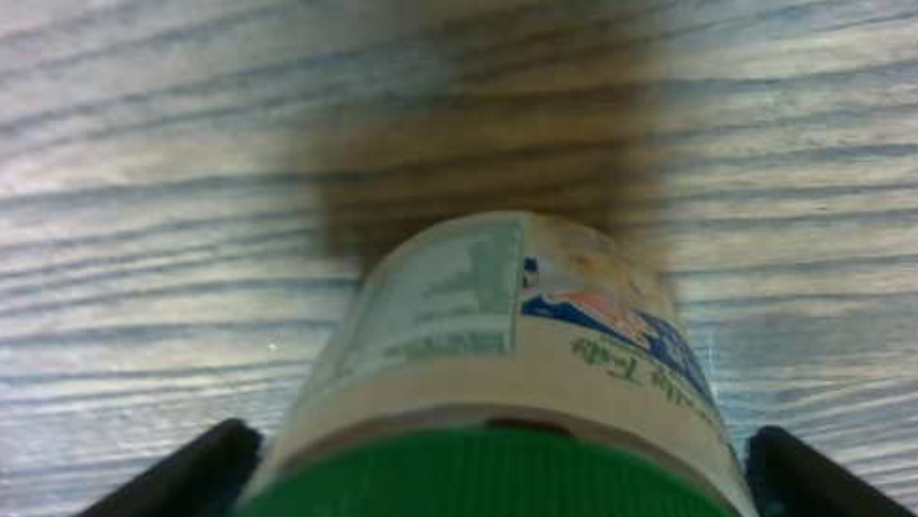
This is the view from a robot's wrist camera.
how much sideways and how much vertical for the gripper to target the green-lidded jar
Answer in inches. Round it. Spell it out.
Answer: Zero inches to the left, one inch up.
